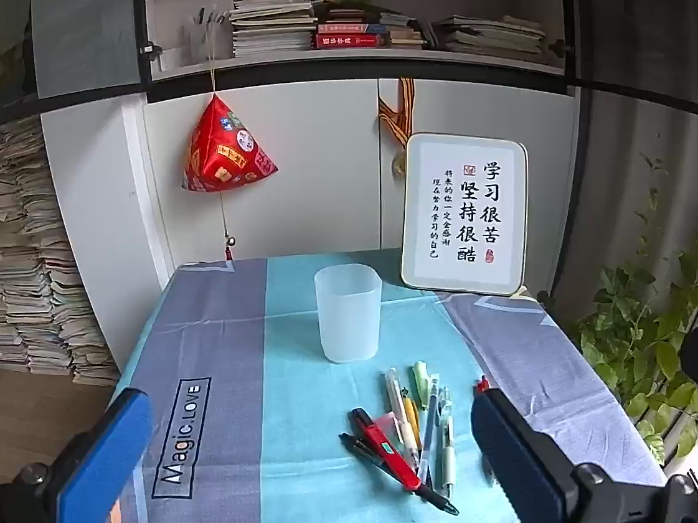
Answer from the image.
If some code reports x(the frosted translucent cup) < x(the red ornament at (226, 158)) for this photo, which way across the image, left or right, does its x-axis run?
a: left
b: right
a: left
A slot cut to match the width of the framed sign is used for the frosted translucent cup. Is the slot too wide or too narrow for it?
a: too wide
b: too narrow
a: too wide
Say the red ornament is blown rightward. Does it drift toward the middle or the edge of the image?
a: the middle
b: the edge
a: the middle
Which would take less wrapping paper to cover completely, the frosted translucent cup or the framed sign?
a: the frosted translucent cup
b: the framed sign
a: the frosted translucent cup
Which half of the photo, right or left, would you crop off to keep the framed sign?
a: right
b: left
b: left
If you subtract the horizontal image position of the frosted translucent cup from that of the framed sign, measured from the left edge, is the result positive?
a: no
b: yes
b: yes
